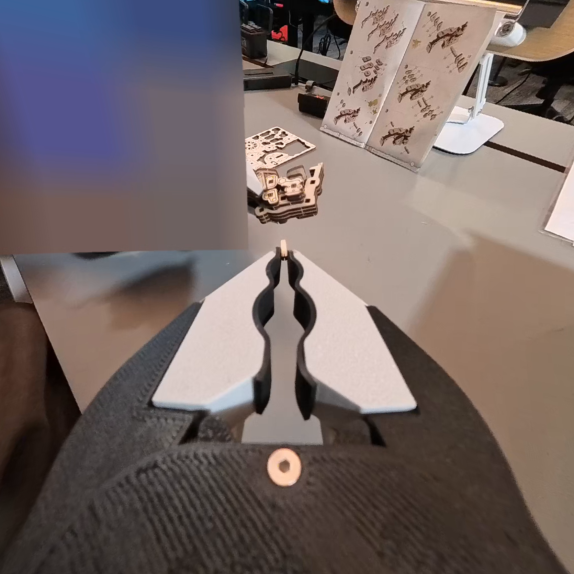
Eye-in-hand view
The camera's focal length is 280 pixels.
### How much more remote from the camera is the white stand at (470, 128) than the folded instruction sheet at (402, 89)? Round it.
9 centimeters

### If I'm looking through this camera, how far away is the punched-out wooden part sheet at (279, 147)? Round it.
40 centimeters

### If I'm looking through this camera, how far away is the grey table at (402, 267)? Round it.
27 centimeters

